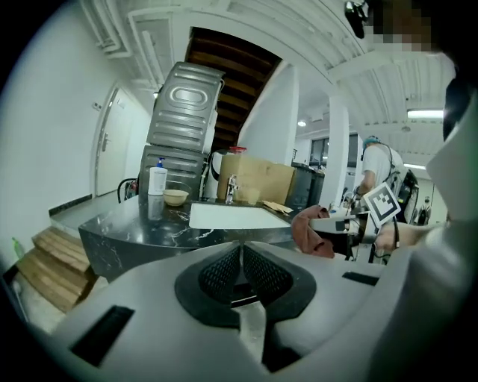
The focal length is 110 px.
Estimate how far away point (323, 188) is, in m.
1.467
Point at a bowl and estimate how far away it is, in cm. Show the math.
Position in the image: (175, 197)
Opposite edges: (163, 198), (187, 198)
Size in the image = 187 - 163 = 24 px
True size ≈ 9.8 cm
Distance = focal length * true size / size in the image = 110 * 9.8 / 24 = 44.9 cm
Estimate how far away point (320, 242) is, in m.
0.192
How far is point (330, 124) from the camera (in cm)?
135.3
